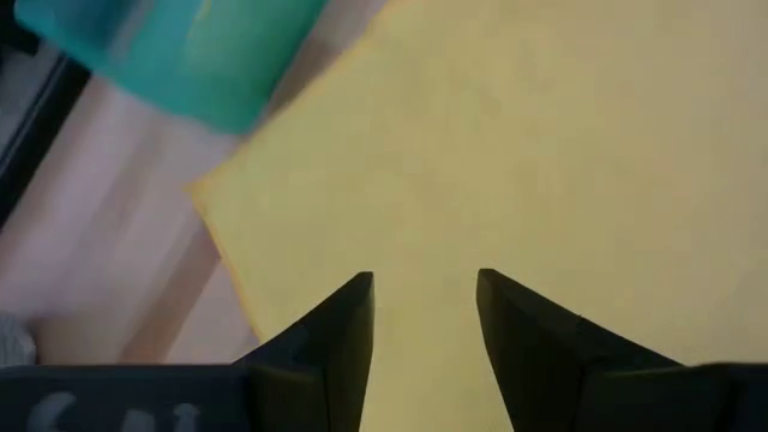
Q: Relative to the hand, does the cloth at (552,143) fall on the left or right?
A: Right
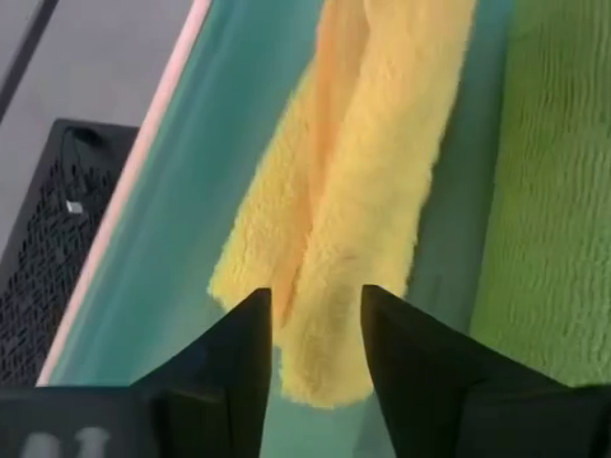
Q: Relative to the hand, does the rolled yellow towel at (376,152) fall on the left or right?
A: Right
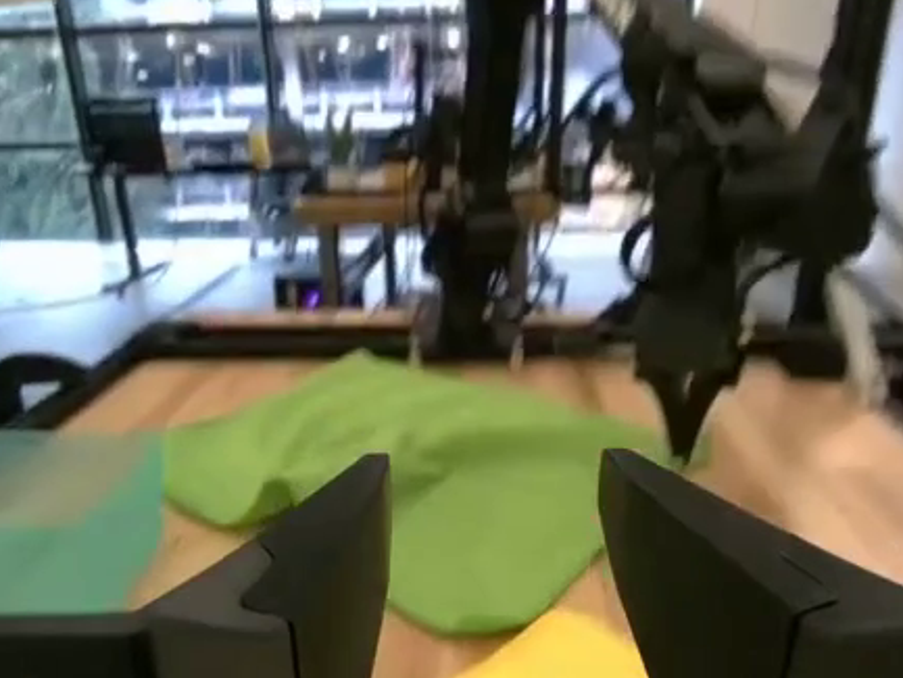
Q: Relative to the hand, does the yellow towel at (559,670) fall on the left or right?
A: Right
